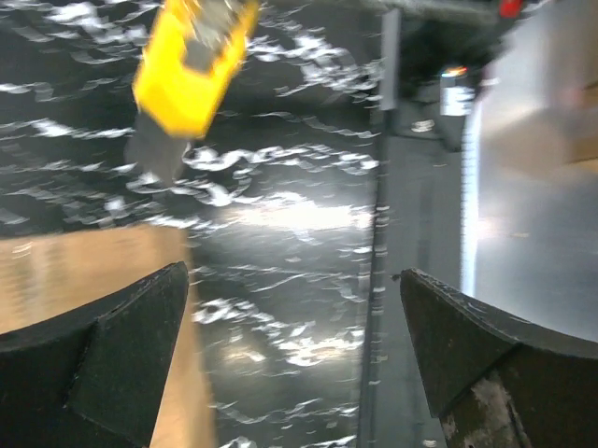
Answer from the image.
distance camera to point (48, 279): 211 millimeters.
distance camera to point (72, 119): 379 millimeters.
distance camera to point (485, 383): 87 millimeters.
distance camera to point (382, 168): 452 millimeters.
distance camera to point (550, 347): 68 millimeters.
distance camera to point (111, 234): 219 millimeters.
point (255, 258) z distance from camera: 416 millimeters.
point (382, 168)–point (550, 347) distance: 399 millimeters.
